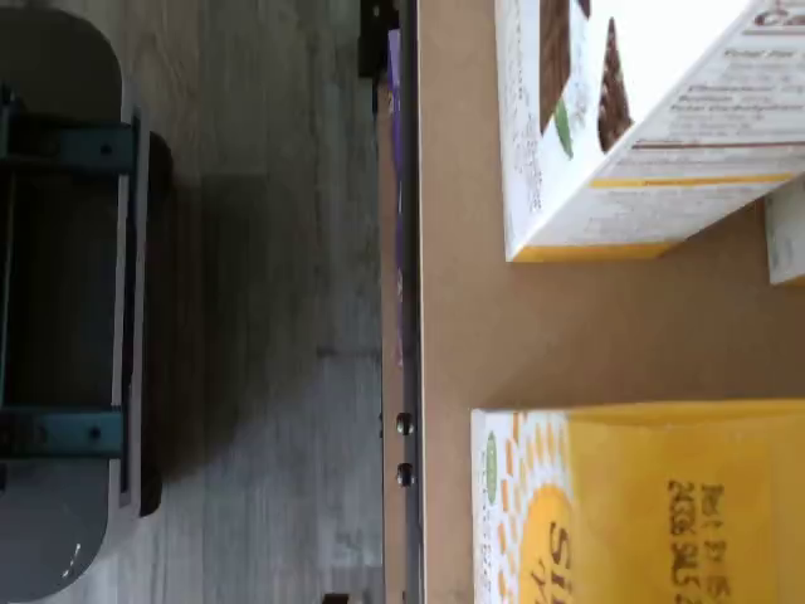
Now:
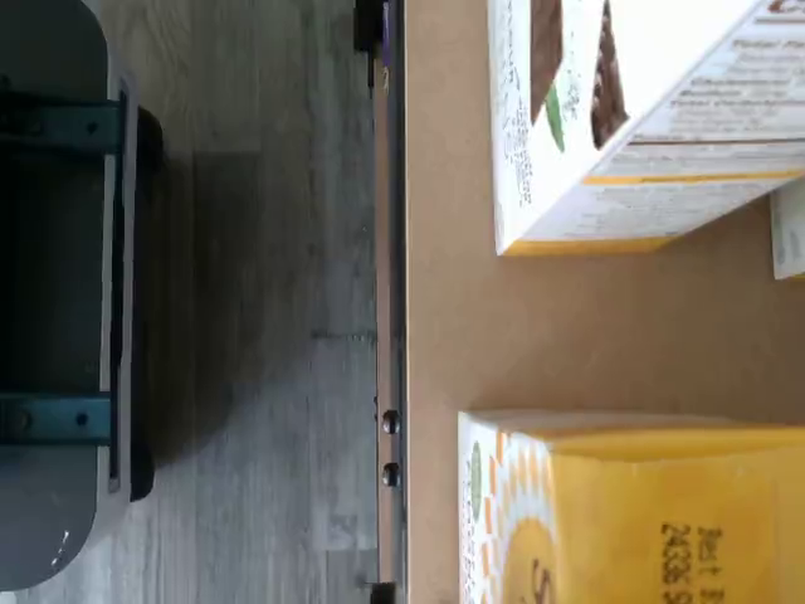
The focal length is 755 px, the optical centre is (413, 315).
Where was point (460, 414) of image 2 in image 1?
[474, 413]
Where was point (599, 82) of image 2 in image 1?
[605, 92]
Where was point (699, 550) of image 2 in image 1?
[703, 505]
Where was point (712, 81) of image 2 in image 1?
[707, 86]
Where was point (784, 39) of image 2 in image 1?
[768, 49]
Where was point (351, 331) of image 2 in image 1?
[356, 350]
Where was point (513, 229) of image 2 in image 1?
[523, 235]
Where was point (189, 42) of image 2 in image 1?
[198, 68]
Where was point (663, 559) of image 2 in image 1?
[670, 513]
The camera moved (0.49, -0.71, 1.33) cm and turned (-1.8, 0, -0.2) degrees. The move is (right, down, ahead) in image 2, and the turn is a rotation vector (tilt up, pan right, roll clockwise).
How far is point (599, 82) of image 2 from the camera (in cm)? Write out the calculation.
Match in image 1: (605, 92)
Lens distortion: small
Without the rotation = (605, 92) rotated by (1.8, 0, 0.2) degrees = (608, 67)
Parallax in y = 67 - 82 = -15 px
Pixels from centre = 67 - 315 = -248 px
Depth = (focal length * move down - pixels from centre * move ahead) / parallax = (755 * (-0.71) - (-248) * 1.33) / (-15) = (-536.05 - (-329.84)) / (-15) = -206.21 / (-15) = 13.7 cm
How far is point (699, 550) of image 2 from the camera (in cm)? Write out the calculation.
Match in image 1: (703, 505)
Lens distortion: small
Without the rotation = (703, 505) rotated by (1.8, 0, 0.2) degrees = (700, 481)
Parallax in y = 481 - 550 = -69 px
Pixels from centre = 481 - 315 = 166 px
Depth = (focal length * move down - pixels from centre * move ahead) / parallax = (755 * (-0.71) - 166 * 1.33) / (-69) = (-536.05 - 220.78) / (-69) = -756.83 / (-69) = 11.0 cm
